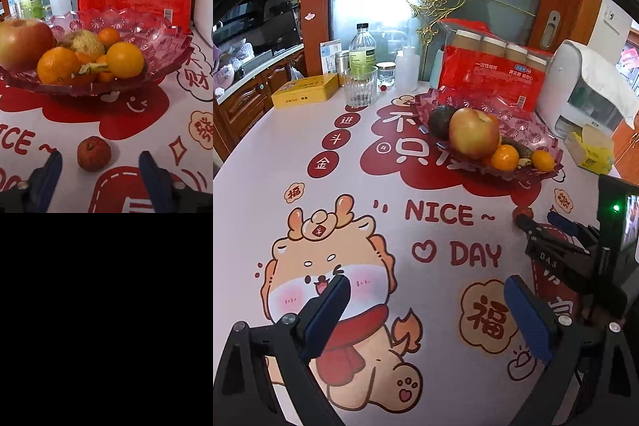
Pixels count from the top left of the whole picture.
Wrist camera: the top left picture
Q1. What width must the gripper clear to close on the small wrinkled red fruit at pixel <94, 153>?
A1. about 1.2 inches

